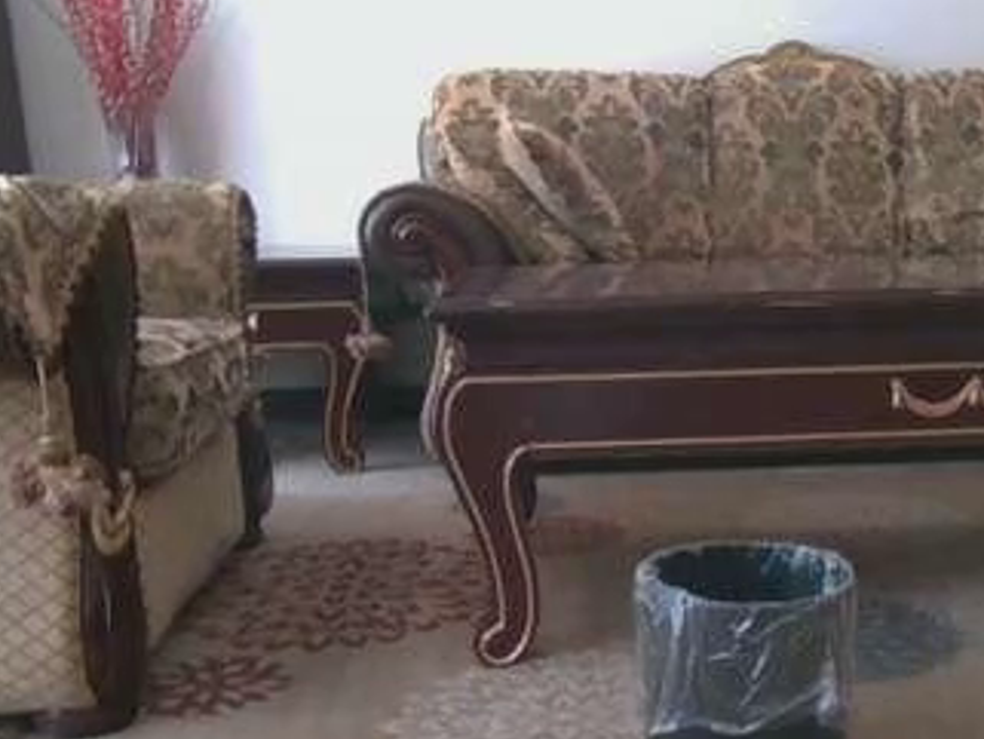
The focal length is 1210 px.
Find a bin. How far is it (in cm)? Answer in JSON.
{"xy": [746, 624], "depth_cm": 115.3}
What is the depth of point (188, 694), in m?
1.634
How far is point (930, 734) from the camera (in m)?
1.473
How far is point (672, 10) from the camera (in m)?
3.420
